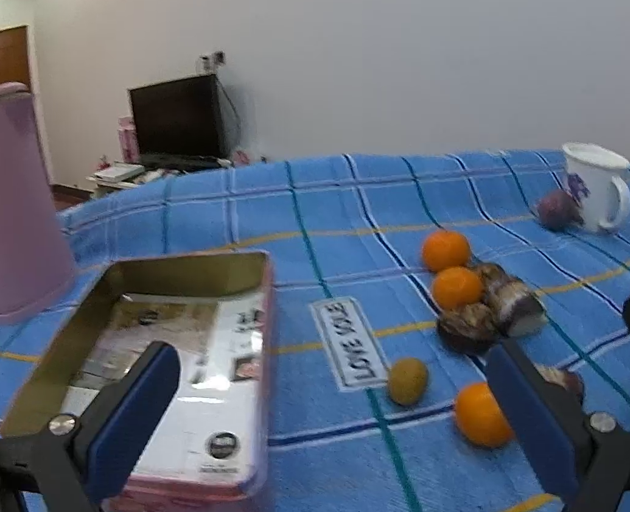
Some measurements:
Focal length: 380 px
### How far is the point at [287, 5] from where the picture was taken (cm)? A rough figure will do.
approx. 137 centimetres

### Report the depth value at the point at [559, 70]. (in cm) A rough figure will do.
approx. 96 centimetres

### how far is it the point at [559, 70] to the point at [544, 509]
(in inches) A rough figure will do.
approx. 53 inches

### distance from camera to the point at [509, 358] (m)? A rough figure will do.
approx. 0.09 metres

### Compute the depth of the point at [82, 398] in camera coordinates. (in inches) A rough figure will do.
approx. 8 inches

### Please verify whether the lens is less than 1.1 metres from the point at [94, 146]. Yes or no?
no

